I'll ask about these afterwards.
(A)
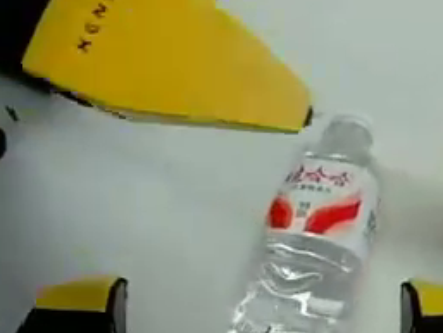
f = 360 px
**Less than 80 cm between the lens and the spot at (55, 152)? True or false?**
true

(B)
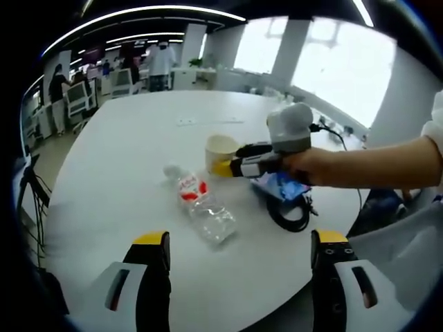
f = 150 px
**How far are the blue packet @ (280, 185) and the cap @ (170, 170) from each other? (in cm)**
Looks like 22.0 cm.

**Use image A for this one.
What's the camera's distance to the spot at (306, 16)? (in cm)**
Its depth is about 45.7 cm.

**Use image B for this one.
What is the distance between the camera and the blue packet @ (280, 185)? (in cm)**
I'd estimate 28.9 cm.

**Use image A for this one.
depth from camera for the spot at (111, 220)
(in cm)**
About 26.8 cm from the camera.

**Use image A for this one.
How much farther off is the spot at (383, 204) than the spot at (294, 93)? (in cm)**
The spot at (383, 204) sits 15.4 cm further back.

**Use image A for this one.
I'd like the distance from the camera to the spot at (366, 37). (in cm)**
37.8 cm from the camera.

